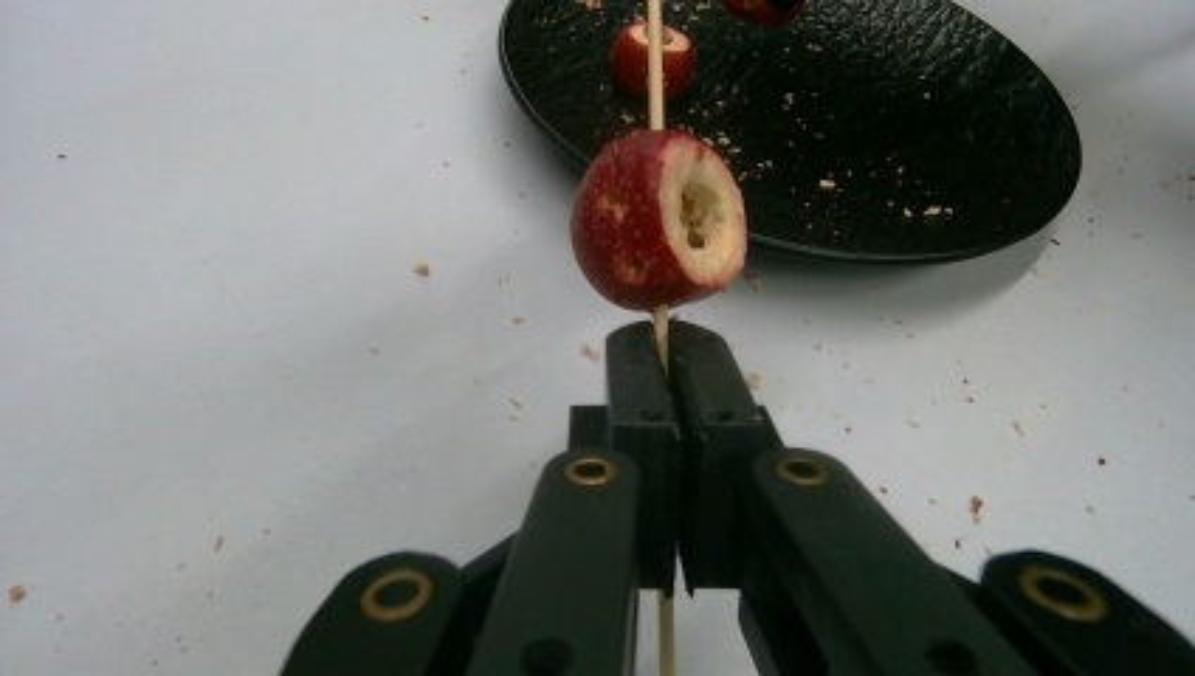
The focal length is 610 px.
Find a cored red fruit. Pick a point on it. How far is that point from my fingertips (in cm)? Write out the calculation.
Where the fingertips would meet: at (650, 378), depth: about 11.4 cm
Cored red fruit: at (655, 218), depth: about 7.8 cm
Ahead = object depth - fingertip depth = 7.8 - 11.4 = -3.6 cm
Right of the fingertips: about -0.2 cm
Down from the fingertips: about -2.3 cm
Total distance = sqrt(ahead^2 + right^2 + down^2) = sqrt((-3.6)^2 + (-0.2)^2 + (-2.3)^2) = 4.3 cm
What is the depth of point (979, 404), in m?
0.167
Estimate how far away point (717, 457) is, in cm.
7.6
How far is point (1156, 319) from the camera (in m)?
0.193
